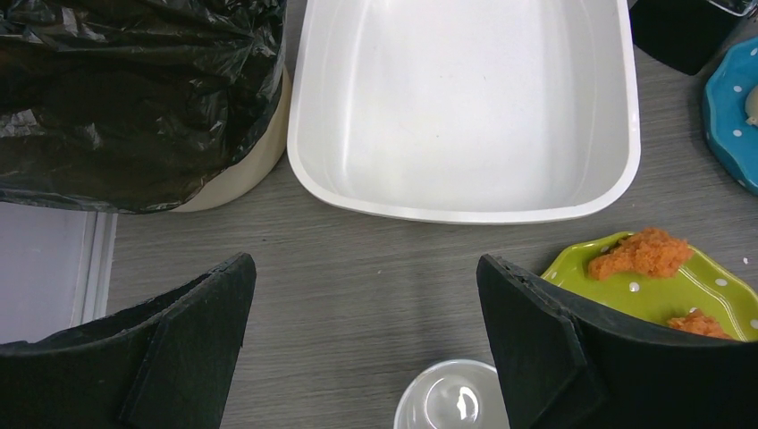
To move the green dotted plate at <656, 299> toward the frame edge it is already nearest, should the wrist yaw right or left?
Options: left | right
left
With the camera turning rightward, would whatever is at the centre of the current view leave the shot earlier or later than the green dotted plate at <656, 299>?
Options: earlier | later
earlier
